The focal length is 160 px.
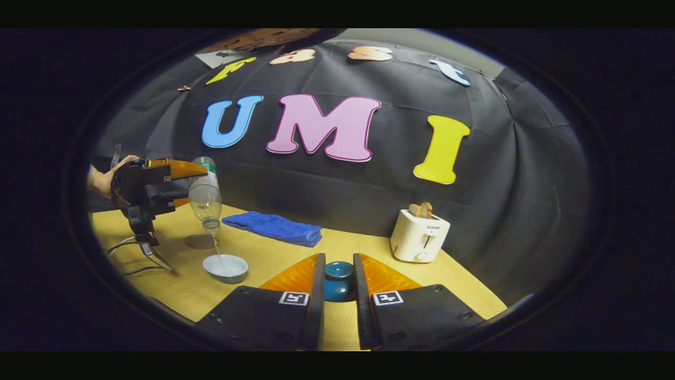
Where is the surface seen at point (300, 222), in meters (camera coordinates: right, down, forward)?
(-0.148, 0.092, 0.626)

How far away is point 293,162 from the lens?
0.55m

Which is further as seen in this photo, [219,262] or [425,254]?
[425,254]

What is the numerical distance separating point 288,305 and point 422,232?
40.3cm

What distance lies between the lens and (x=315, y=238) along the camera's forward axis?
477mm

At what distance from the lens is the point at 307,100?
0.47 m

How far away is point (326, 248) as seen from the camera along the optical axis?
445 millimetres

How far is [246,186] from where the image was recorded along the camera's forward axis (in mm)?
606

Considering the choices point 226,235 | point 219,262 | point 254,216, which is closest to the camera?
point 219,262

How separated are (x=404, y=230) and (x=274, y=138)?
1.895 ft

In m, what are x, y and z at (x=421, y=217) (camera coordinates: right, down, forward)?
(0.256, 0.052, 0.438)

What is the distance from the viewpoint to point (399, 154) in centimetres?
50.1

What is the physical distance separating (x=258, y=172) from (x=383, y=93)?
60.7 centimetres

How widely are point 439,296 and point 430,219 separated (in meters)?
0.43

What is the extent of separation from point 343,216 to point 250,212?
375mm

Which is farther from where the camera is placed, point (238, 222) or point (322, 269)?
point (238, 222)

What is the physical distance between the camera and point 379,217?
58.1 cm

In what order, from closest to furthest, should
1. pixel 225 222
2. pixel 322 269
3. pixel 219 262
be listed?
pixel 322 269
pixel 219 262
pixel 225 222

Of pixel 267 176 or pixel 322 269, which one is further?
pixel 267 176

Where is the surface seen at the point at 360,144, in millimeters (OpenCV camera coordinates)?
(76, -223, 504)

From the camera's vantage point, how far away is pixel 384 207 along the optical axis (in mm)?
567

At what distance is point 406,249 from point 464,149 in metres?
0.51

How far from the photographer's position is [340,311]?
200 mm
